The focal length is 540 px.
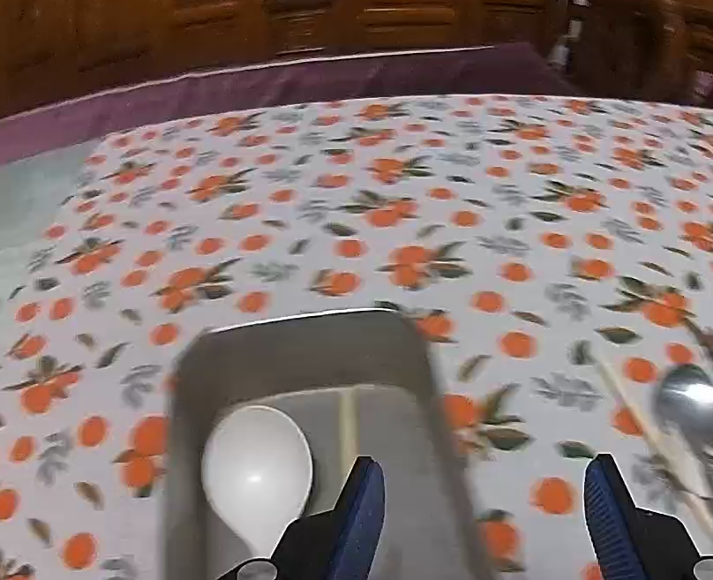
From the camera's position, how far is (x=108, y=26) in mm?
1106

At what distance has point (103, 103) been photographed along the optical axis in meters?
1.06

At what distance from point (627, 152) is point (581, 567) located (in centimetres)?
44.9

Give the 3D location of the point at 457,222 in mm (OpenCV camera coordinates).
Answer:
(77, -52, 413)

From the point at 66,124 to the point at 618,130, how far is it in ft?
3.41

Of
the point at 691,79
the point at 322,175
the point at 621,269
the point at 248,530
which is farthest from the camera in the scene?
the point at 691,79

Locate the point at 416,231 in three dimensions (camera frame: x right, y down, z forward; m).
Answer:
(0.045, -0.044, 0.406)

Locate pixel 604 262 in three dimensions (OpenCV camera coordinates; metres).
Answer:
(0.180, -0.022, 0.368)

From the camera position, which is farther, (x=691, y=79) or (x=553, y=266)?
(x=691, y=79)

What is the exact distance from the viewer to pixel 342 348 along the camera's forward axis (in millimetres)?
275

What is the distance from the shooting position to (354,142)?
532mm

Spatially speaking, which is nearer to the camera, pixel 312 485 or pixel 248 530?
pixel 248 530

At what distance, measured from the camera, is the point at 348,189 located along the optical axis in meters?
0.46

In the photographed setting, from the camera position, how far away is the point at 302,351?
275 mm

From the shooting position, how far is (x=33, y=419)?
295mm

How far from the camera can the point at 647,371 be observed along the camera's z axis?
0.29 metres

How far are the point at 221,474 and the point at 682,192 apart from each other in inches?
18.25

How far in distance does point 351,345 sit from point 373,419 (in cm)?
4.0

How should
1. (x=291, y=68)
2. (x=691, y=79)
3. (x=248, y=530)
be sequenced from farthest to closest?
(x=291, y=68) → (x=691, y=79) → (x=248, y=530)

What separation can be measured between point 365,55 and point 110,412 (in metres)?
1.01

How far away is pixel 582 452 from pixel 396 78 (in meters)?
0.91

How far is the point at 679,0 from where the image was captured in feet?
3.56

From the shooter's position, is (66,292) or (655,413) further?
(66,292)
